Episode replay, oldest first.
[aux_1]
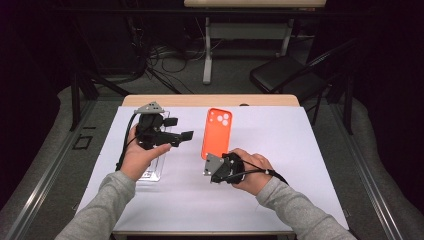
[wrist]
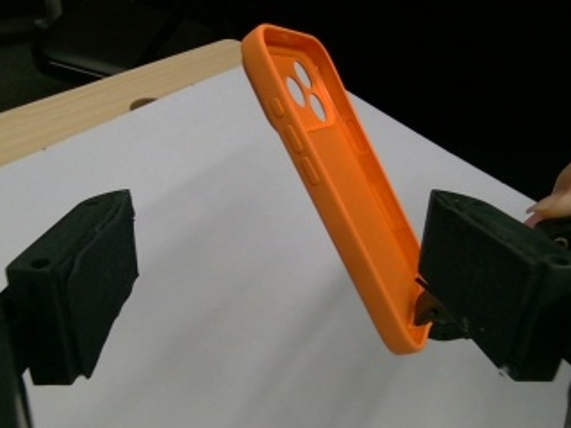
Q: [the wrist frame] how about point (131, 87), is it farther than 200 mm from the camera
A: Yes
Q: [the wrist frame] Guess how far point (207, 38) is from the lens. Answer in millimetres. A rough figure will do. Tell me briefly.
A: About 900 mm from the camera.
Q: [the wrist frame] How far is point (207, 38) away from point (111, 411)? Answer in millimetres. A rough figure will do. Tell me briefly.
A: Just about 858 mm.
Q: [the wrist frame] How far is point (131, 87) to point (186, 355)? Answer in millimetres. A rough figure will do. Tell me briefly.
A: Just about 363 mm.
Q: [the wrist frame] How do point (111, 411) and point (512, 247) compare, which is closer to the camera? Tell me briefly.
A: Pretty sure it's point (512, 247).
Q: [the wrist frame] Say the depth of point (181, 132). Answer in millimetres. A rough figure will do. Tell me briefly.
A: Approximately 426 mm.
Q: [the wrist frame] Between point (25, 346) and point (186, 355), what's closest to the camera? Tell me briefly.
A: It's point (25, 346).
